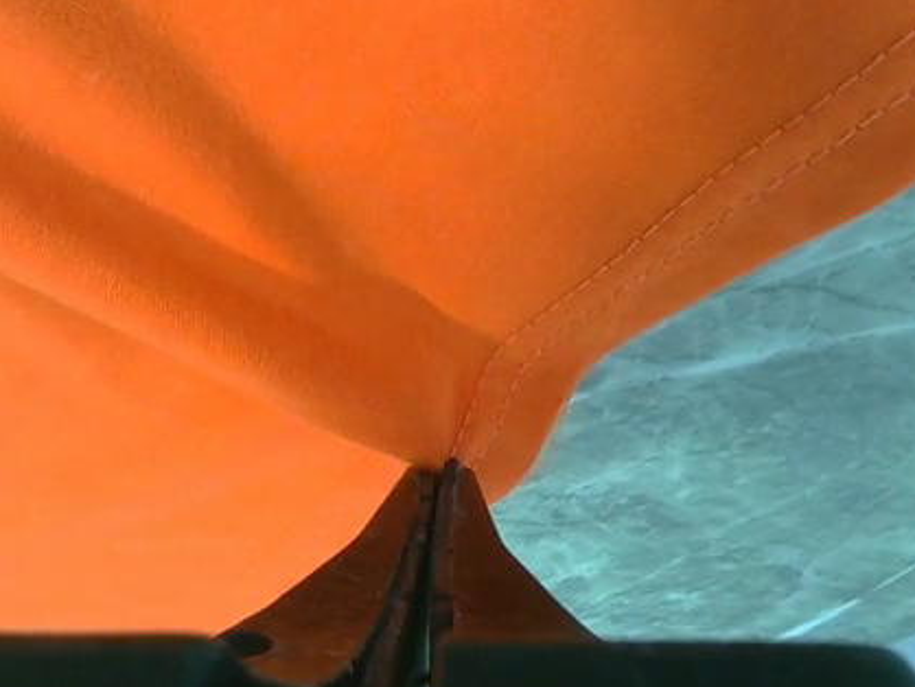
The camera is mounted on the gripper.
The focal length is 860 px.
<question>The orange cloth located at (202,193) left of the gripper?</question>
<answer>Yep</answer>
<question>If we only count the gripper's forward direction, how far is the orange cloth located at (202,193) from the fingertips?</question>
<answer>Close to 1.7 cm.</answer>
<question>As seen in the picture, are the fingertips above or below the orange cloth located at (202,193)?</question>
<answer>In the picture, the fingertips are below the orange cloth located at (202,193).</answer>
